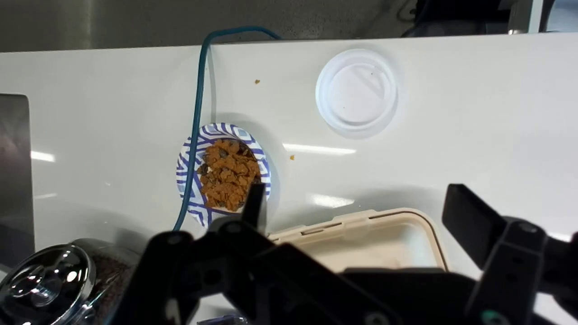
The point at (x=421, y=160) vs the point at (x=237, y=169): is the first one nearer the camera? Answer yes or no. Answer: Yes
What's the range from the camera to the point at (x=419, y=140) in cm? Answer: 36.5 centimeters
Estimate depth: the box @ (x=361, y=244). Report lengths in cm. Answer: 33.8 centimeters
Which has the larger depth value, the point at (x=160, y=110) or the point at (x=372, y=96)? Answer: The point at (x=160, y=110)
